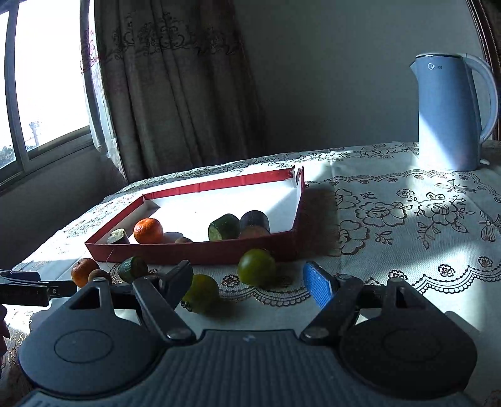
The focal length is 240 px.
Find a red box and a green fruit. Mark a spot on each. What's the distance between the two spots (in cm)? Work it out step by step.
Red box: at (253, 191), depth ≈ 40.5 cm
Green fruit: at (256, 269), depth ≈ 19.8 cm
Offset across the image ≈ 8.2 cm
Depth offset = 40.5 - 19.8 = 20.7 cm
Total distance = √(offset across the image² + depth offset²) = √(8.2² + 20.7²) = 22.3 cm
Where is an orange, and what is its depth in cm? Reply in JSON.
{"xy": [148, 231], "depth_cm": 30.7}
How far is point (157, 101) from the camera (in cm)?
85.3
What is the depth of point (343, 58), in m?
0.93
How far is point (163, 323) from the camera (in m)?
0.06
